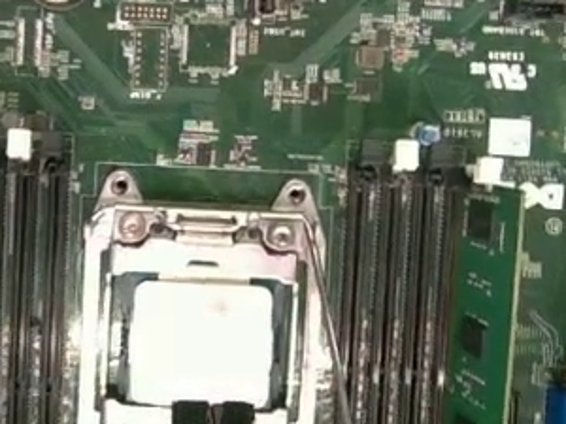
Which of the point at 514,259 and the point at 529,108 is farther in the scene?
the point at 529,108

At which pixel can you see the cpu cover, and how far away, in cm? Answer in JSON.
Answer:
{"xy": [204, 210], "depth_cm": 23.2}

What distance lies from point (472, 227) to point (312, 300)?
0.053 meters

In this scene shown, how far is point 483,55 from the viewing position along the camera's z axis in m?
0.243

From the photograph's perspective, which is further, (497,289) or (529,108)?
(529,108)

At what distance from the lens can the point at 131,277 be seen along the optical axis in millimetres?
233

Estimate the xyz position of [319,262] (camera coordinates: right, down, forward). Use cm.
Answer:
(1.1, 1.6, 24.2)

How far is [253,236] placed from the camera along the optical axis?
0.773ft

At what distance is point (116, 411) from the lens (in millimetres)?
235

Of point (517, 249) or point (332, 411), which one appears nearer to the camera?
point (517, 249)

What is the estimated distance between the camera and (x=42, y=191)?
0.229 m

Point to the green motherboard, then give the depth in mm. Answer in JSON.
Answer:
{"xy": [195, 44], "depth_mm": 231}

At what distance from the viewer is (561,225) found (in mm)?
252

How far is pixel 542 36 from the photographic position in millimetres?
245

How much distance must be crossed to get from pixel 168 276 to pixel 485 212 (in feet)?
0.314

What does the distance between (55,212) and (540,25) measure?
0.163 meters

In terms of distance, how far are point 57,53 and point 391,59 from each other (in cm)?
10.5

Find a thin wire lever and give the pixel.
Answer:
(331, 343)

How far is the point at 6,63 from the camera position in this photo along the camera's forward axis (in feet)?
0.736

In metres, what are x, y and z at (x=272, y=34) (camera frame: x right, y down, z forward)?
(-0.003, -0.056, 0.234)
